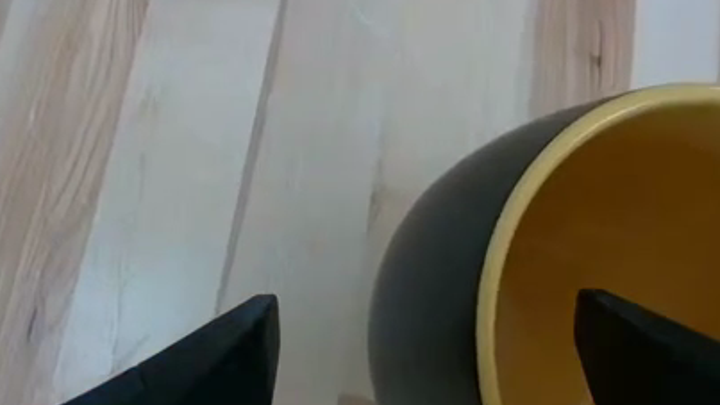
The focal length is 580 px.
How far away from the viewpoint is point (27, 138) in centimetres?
19.2

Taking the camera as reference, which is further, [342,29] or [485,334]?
[342,29]

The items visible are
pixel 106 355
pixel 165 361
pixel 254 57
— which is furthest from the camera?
pixel 254 57

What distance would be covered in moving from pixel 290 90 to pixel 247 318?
0.13 m

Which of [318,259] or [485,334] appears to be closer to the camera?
[485,334]

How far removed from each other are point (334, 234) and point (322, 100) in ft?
0.16

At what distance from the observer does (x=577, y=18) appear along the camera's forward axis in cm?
21.9

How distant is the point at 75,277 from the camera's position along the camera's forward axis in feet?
0.60

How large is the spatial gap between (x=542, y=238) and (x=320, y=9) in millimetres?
115

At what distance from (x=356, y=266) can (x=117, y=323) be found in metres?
0.08

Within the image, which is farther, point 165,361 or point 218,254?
point 218,254

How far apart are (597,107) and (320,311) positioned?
12.2cm

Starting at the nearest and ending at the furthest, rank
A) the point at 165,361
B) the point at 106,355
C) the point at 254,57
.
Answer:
the point at 165,361, the point at 106,355, the point at 254,57

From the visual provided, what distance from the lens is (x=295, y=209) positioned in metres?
0.19

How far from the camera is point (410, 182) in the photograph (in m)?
0.20

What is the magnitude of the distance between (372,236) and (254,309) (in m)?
0.10

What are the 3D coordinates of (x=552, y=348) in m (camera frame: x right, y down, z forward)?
(0.057, 0.043, 0.167)

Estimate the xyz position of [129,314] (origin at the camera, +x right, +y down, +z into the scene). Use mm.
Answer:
(-73, 36, 183)

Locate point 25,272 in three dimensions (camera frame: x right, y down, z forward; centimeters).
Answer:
(-10.5, 2.2, 18.3)

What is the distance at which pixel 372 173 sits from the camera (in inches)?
7.85

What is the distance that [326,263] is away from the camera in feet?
0.63

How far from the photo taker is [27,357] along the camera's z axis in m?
0.18

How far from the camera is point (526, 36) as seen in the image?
216 millimetres
